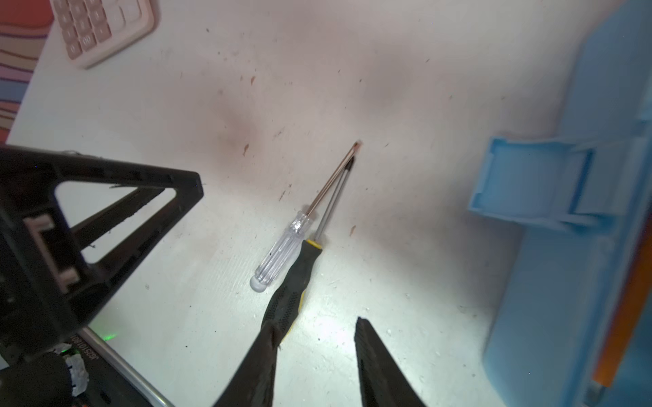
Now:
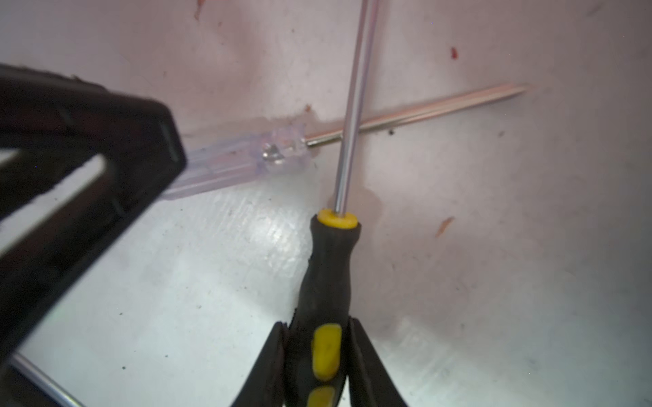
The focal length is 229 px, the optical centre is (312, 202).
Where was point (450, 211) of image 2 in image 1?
[353, 223]
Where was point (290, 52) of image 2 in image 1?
[282, 166]
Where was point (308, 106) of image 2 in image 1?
[290, 185]
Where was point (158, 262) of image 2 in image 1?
[217, 269]
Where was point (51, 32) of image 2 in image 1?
[178, 164]
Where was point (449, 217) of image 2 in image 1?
[354, 225]
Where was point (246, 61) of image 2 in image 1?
[264, 170]
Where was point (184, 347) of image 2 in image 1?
[228, 322]
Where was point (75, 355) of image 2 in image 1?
[155, 344]
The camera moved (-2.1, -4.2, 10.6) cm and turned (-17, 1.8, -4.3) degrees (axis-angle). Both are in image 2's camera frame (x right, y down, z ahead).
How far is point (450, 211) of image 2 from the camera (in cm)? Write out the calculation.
Match in image 1: (353, 223)
Lens distortion: small
With the camera's turn undone = (353, 223) rotated by (17, -1.8, 4.3) degrees = (347, 157)
Parallax in x = 347 - 450 = -103 px
Pixels from centre = 347 - 312 = 35 px
Depth = (focal length × move right - pixels from centre × move ahead) / parallax = (229 × (-2.1) - 35 × 10.6) / (-103) = (-480.9 - 371) / (-103) = -851.9 / (-103) = 8.3 cm
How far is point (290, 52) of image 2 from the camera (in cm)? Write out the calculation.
Match in image 1: (282, 166)
Lens distortion: small, but non-square pixels can throw off triangulation
Estimated depth ≈ 8.5 cm
